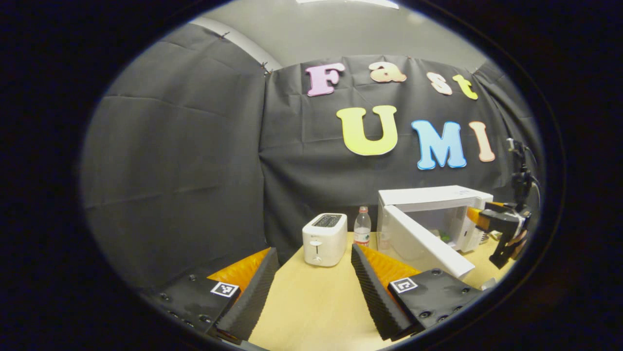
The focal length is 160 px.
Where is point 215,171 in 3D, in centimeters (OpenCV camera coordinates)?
(-45.9, -3.8, 64.2)

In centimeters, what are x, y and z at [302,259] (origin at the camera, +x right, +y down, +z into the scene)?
(-3.4, 36.8, 55.4)

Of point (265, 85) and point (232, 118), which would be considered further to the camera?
point (265, 85)

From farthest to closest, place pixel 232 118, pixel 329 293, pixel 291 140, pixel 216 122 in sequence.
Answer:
pixel 291 140 → pixel 232 118 → pixel 216 122 → pixel 329 293

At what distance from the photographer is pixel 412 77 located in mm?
674

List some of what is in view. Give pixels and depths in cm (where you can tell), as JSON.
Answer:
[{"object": "toaster", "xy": [324, 239], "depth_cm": 47.3}, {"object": "microwave door", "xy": [428, 243]}, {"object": "bottle", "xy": [362, 226], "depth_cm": 54.5}]

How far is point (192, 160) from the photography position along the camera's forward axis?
1.735 ft

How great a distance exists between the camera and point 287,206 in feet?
3.027

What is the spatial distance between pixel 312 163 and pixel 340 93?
22.23 inches

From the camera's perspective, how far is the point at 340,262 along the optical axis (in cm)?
51.1

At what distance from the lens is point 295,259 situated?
550mm

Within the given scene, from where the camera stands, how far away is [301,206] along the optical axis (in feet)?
2.966

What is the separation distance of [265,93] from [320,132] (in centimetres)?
64.9

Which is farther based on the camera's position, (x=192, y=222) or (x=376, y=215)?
(x=376, y=215)

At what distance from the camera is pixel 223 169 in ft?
2.248

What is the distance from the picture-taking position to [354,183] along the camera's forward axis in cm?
81.7

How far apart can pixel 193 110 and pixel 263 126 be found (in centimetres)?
53.0

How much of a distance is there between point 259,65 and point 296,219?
1.500m
